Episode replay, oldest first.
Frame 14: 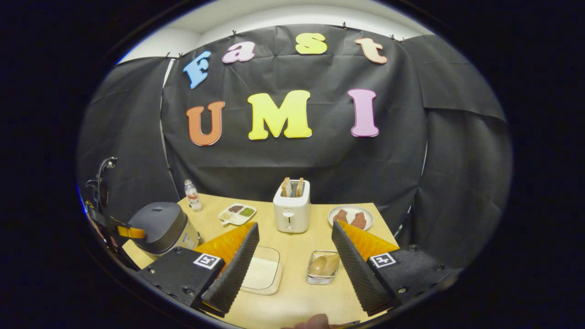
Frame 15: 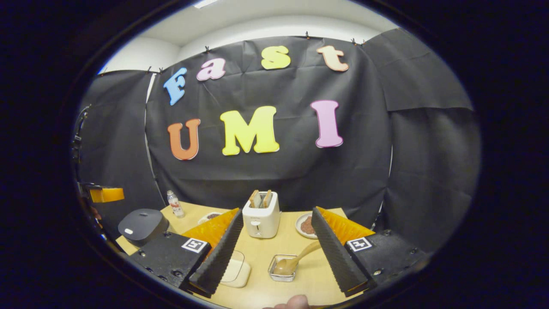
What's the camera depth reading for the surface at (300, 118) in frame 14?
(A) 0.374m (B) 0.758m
B
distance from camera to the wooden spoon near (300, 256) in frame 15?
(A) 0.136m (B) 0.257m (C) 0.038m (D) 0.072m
B
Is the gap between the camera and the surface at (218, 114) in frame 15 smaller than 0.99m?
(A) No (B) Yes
B
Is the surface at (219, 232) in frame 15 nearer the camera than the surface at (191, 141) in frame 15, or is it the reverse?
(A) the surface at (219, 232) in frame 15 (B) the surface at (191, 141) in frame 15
A
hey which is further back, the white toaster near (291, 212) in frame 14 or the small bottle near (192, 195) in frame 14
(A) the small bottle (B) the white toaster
A
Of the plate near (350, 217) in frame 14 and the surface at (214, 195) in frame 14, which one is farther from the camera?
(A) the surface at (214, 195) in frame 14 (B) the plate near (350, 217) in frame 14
A
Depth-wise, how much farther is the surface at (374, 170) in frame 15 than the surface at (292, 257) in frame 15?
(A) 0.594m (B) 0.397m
B
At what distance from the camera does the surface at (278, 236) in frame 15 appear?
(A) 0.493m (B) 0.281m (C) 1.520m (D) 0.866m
A
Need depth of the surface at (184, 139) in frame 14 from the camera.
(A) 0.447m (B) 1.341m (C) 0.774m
C
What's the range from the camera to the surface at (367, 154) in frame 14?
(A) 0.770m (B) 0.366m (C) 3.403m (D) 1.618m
A
